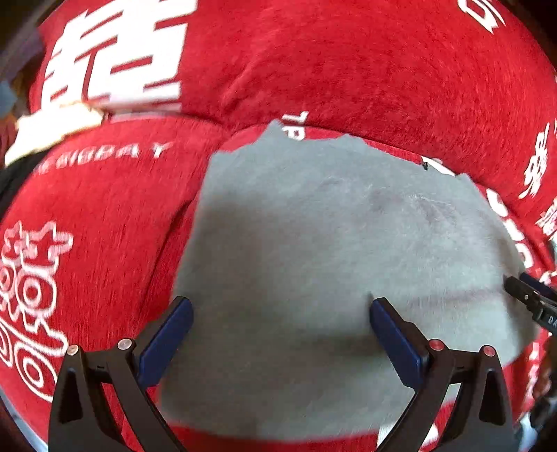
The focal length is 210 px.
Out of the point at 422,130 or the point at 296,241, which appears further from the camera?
the point at 422,130

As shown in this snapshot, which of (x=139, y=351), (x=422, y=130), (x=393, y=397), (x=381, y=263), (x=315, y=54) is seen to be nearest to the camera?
(x=139, y=351)

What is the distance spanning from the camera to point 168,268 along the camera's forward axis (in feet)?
0.493

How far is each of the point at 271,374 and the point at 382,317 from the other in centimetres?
6.6

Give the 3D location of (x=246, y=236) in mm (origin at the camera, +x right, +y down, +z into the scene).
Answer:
(-21, 0, 140)

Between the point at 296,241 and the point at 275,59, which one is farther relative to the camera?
the point at 275,59

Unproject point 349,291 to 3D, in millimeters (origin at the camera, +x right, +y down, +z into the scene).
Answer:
(43, 34, 125)

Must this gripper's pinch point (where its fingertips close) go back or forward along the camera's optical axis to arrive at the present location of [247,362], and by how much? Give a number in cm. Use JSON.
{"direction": "back", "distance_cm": 2.9}

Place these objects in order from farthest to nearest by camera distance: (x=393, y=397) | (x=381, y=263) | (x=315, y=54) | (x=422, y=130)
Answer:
(x=422, y=130)
(x=315, y=54)
(x=381, y=263)
(x=393, y=397)

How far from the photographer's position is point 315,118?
0.241m

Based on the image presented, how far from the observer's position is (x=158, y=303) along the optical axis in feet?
0.439

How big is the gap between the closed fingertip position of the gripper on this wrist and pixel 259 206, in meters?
0.063

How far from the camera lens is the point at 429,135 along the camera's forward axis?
21.8cm

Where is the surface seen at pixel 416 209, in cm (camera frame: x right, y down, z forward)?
(12.5, -2.5, 16.7)

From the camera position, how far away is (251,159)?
185 millimetres

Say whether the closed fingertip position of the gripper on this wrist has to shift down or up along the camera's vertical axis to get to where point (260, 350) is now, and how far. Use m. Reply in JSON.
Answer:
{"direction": "down", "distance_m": 0.027}

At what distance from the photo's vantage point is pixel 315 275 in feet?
0.424

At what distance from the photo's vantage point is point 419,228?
0.155 metres

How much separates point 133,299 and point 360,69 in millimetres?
311

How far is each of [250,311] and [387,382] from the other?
0.309 feet

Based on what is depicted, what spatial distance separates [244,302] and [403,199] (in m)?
0.165

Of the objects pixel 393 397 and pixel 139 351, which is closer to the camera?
pixel 139 351

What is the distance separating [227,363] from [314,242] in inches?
3.66

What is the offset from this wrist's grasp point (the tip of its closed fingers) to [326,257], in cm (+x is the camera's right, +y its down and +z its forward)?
(3.0, -2.1, 0.6)

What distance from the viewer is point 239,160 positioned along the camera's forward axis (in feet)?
0.600

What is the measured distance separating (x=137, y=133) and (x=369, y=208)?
0.968ft

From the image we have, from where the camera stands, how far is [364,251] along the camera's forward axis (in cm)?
14.0
